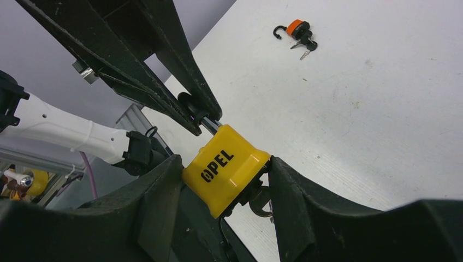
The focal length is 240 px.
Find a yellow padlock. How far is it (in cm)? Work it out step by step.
Pixel: (229, 162)
Endpoints: (199, 196), (246, 140)
Apparent size = sqrt((246 - 199)**2 + (196 - 140)**2) = 73 px
Physical size ~ 4.2 cm
Distance from the camera = focal length * physical size / apparent size = 240 * 4.2 / 73 = 13.8 cm
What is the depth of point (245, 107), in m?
0.59
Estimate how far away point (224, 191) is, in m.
0.14
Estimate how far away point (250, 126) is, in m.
0.56
